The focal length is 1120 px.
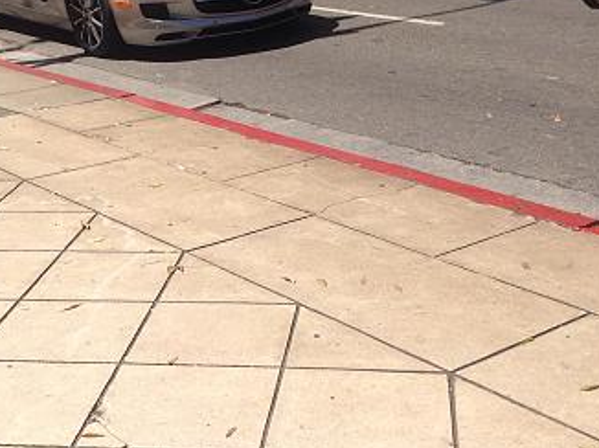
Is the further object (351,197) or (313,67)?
(313,67)

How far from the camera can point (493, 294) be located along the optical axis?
4332mm

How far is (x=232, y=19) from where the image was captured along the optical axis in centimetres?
930

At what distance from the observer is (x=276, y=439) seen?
11.0ft

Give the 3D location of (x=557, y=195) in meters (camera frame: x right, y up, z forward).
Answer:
(1.29, 0.14, 5.66)

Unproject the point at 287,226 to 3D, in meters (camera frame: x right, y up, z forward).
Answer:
(-0.05, -0.01, 5.12)

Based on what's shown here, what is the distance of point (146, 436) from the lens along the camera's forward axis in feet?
11.1

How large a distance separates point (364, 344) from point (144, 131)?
3360 millimetres

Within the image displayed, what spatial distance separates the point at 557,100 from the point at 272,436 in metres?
4.83

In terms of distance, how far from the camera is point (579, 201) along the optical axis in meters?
5.56

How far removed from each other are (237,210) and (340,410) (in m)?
2.01

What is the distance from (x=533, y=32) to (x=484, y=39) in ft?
1.65

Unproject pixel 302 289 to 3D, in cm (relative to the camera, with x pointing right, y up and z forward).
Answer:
(1, -25, 442)

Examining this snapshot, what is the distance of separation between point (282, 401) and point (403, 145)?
11.1ft

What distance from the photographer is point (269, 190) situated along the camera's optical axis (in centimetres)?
570

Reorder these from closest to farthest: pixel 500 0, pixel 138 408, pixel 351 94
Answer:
1. pixel 138 408
2. pixel 351 94
3. pixel 500 0

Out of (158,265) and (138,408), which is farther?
(158,265)

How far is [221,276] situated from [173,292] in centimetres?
24

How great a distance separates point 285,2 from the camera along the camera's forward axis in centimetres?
968

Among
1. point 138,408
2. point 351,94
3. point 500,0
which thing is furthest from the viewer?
point 500,0

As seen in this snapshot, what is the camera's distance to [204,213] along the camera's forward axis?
5328 mm

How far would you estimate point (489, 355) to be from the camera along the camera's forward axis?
12.6 ft
